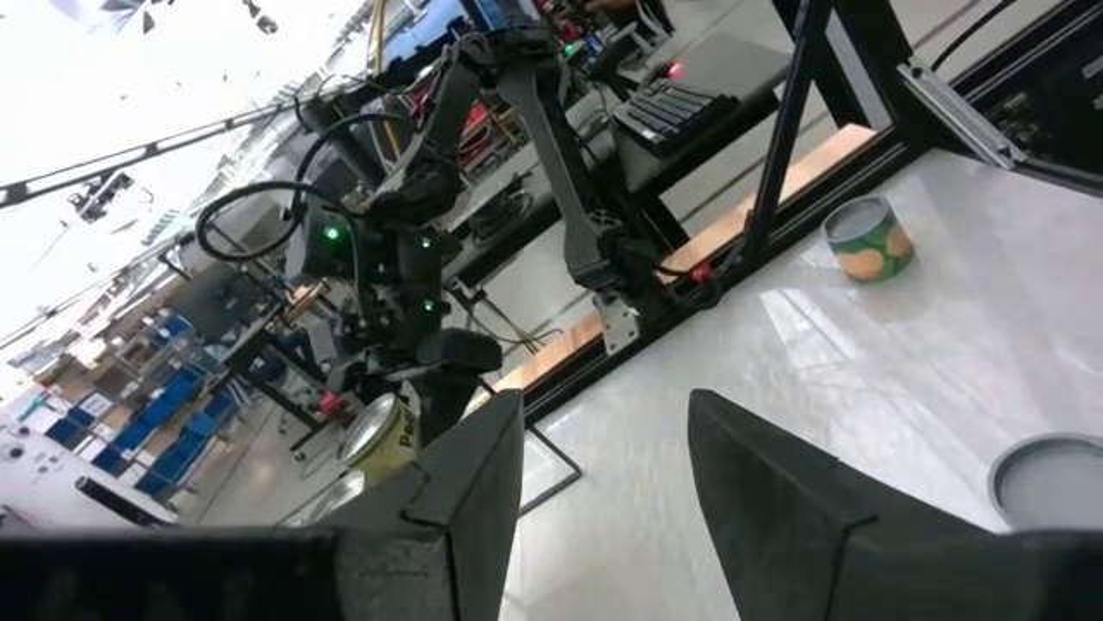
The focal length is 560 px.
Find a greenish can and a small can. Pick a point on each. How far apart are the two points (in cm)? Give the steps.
Greenish can: at (864, 232), depth ≈ 50.8 cm
Small can: at (376, 447), depth ≈ 41.2 cm
Gap across the image ≈ 45.0 cm
Depth gap = 50.8 - 41.2 = 9.6 cm
Distance = √(gap across the image² + depth gap²) = √(45.0² + 9.6²) = 46.0 cm
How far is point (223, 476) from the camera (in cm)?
518.3
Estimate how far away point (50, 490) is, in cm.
444.8
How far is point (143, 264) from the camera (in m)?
4.535
